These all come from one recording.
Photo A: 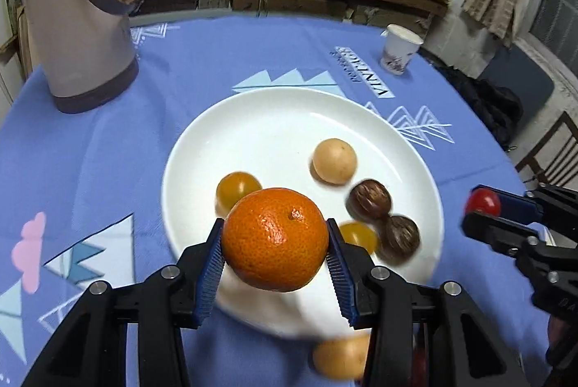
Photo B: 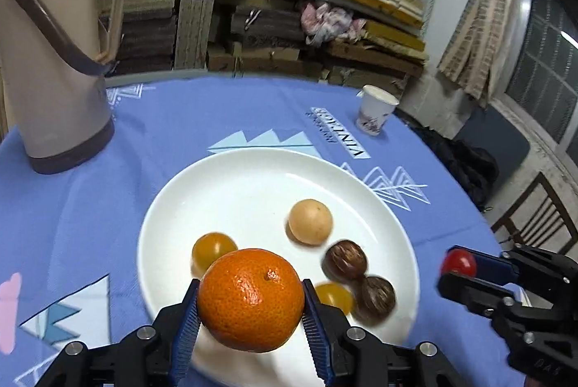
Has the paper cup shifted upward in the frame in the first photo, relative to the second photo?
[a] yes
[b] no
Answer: [a] yes
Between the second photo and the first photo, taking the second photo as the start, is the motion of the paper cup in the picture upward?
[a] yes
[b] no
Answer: [a] yes
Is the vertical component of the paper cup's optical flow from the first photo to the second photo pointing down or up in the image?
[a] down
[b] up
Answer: [a] down
